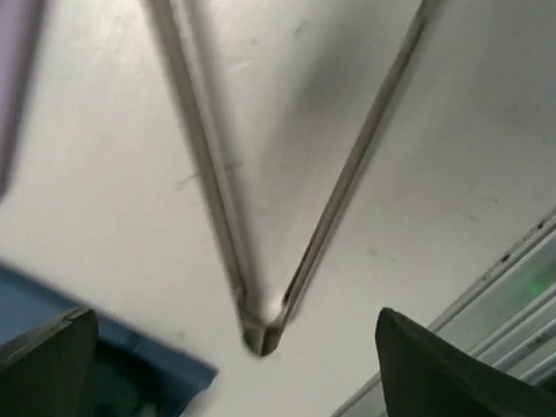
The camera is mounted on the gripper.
Query: Distance from the surface at x=458, y=211 to the surface at x=371, y=331?
[A] 8.3 cm [B] 4.9 cm
Result: [A]
Query: What's the distance from my viewpoint to the surface at x=458, y=211?
[A] 23.7 cm [B] 16.2 cm
Result: [A]
Query: Which would the camera see as farther away: the surface at x=91, y=338 or the surface at x=36, y=316?
[A] the surface at x=36, y=316 [B] the surface at x=91, y=338
Result: [A]
